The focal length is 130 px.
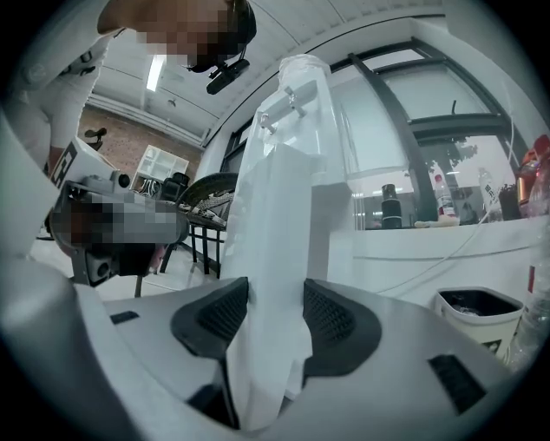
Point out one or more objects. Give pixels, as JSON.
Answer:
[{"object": "bin", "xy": [480, 311]}]

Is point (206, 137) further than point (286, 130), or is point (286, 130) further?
point (206, 137)

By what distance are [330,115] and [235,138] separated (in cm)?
301.5

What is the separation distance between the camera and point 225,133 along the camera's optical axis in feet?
7.984

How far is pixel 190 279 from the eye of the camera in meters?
0.767

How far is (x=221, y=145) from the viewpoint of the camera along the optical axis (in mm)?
2363

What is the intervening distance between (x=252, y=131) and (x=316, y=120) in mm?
245

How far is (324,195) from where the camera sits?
0.693 ft

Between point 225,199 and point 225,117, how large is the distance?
2720 mm

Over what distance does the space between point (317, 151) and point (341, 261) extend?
206 mm

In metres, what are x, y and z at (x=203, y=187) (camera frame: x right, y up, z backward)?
(-0.292, 0.135, -0.487)

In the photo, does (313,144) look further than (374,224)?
No

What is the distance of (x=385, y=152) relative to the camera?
0.638 metres

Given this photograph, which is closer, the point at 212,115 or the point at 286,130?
the point at 286,130

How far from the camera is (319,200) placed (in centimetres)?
22.0

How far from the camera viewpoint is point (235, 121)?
224.6cm

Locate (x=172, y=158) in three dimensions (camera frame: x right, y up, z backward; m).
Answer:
(-2.299, 1.374, -2.319)

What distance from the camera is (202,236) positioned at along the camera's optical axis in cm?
91.5
